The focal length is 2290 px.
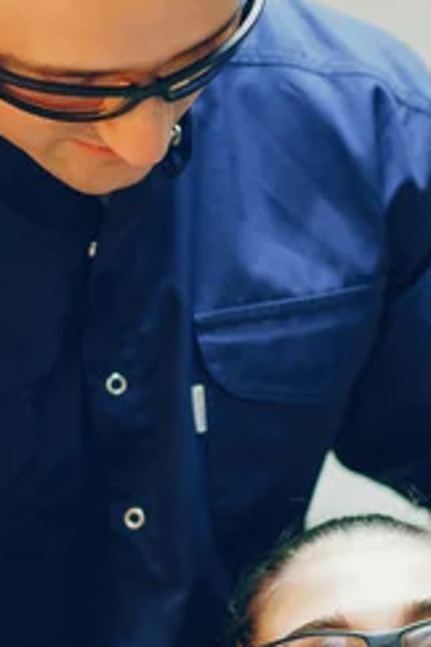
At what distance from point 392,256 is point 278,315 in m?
0.14

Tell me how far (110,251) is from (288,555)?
0.99 feet

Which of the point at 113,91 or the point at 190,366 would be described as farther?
the point at 190,366

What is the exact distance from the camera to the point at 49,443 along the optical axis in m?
1.88

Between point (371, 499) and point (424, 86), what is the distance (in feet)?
4.92

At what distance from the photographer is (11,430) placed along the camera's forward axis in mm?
1847

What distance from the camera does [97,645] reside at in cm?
195

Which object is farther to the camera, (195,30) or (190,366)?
(190,366)

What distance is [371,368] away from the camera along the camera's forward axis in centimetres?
203

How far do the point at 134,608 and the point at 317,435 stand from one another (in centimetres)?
22

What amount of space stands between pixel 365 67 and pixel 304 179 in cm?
12

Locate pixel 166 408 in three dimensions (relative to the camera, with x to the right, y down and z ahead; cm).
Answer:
(-4, 7, 189)

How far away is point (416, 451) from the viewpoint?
2061 mm

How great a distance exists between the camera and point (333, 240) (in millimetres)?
1937

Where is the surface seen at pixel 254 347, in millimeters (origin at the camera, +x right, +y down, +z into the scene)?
(32, 20, 1910)

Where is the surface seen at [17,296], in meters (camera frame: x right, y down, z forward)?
(-0.16, -0.02, 1.84)

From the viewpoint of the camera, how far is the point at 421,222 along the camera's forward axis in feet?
6.52

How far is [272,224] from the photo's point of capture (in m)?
1.93

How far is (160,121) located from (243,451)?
42 centimetres

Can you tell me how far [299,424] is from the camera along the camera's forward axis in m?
1.96

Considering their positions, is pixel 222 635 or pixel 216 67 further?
pixel 222 635
